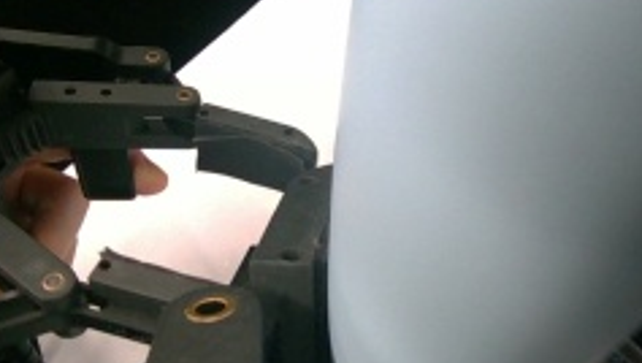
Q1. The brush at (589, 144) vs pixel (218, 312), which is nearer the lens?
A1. The brush at (589, 144) is closer to the camera.

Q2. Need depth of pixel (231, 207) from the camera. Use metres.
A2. I'd say 0.340 m.

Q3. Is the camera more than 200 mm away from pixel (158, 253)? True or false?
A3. True

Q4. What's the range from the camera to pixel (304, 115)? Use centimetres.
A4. Close to 35.9 cm.

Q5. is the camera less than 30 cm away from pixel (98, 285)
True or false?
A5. True

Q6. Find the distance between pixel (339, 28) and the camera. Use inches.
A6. That's 15.9 in.

